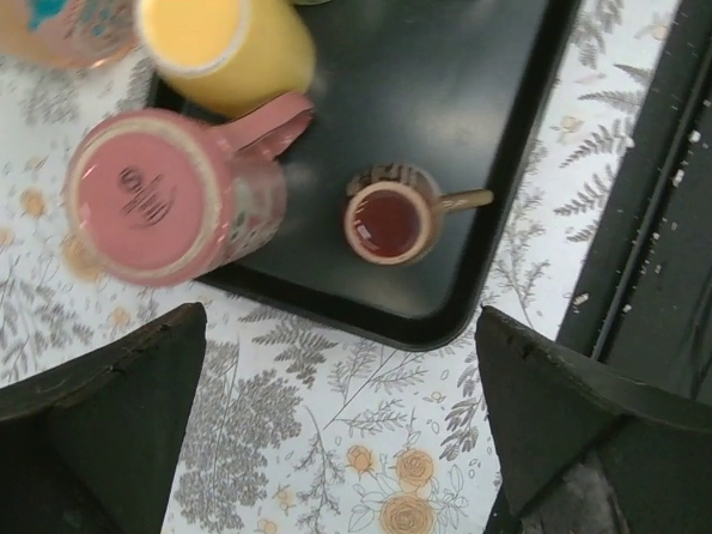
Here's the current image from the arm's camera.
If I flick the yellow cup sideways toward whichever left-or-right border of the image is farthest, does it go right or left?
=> right
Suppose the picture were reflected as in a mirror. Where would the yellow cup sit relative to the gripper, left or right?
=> right
